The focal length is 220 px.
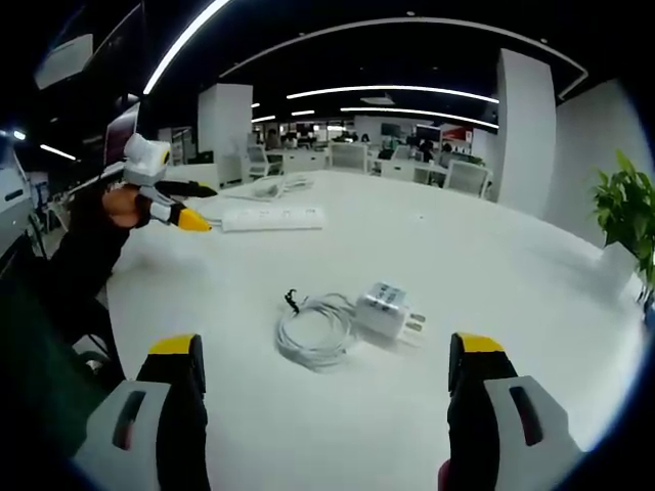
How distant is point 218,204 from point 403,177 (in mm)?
2171

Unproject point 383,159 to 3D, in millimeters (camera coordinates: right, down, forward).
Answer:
(734, -1110, 2577)

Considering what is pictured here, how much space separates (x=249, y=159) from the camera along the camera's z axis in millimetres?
3343

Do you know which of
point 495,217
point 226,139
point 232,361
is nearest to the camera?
point 232,361

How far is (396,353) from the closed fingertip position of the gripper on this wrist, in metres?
0.080

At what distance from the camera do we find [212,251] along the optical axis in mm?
334

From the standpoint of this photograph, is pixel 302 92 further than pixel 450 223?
Yes

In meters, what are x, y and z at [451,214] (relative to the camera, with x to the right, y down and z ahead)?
(0.376, -0.092, 0.569)

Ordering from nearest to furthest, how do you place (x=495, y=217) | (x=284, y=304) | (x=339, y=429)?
(x=339, y=429), (x=284, y=304), (x=495, y=217)

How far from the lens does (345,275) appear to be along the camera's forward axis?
11.51 inches

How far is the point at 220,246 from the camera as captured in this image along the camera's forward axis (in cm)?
35.3

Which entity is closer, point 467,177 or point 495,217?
point 495,217

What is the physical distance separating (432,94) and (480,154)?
71.26 inches

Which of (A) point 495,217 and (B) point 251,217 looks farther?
(A) point 495,217

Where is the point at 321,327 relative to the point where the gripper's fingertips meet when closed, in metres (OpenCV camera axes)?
(-0.016, 0.025, 0.073)

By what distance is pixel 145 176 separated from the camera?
0.747ft

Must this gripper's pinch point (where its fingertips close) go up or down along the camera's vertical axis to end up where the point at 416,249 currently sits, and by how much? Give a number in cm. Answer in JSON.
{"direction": "up", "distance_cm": 4.8}

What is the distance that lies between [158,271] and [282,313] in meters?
0.219

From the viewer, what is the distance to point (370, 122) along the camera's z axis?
4.707 m

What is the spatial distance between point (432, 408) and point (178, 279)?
325 mm

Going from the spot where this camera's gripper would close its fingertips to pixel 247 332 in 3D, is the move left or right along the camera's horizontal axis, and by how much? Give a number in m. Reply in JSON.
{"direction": "left", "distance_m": 0.087}

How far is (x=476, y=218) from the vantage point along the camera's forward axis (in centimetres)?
55.4

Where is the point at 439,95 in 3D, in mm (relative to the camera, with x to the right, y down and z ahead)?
(2507, -3314, 3462)

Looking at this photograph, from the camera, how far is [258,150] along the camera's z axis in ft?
10.359

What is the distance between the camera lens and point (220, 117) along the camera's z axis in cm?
365.8

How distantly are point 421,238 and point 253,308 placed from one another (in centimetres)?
34.5

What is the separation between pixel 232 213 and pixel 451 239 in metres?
0.473
